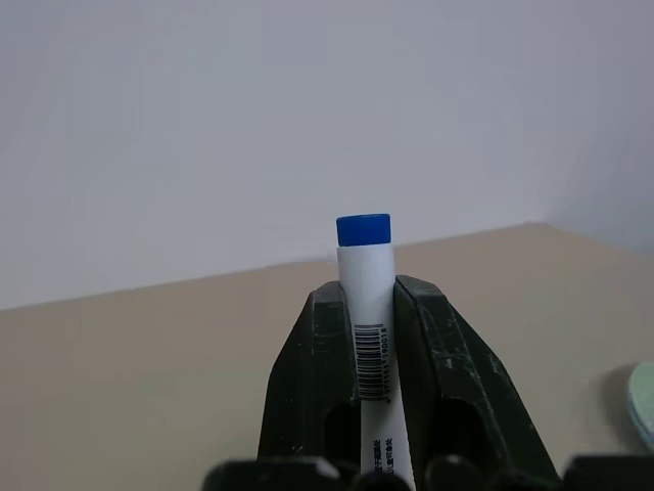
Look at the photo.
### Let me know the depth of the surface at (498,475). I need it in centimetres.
About 5.5 centimetres

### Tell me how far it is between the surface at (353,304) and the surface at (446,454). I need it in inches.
About 1.5 inches

